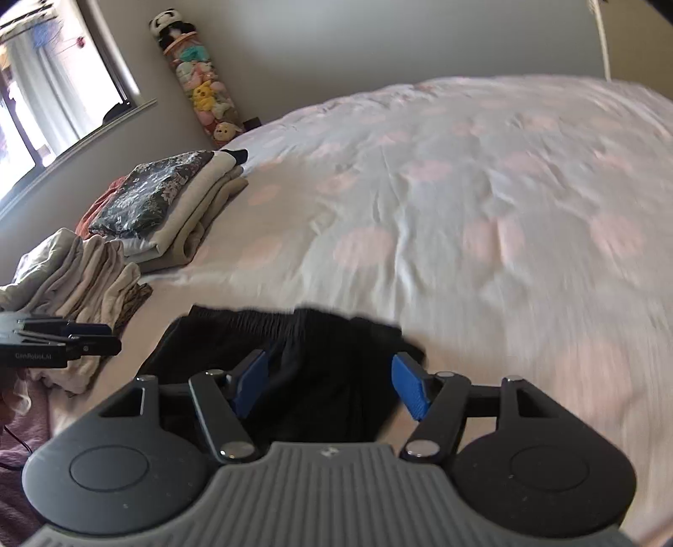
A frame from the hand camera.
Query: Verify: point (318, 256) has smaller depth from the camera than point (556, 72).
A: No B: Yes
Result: B
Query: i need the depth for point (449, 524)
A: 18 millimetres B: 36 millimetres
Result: B
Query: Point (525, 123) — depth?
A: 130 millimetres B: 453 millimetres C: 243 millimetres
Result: B
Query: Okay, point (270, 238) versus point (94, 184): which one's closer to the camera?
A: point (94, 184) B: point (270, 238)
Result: B
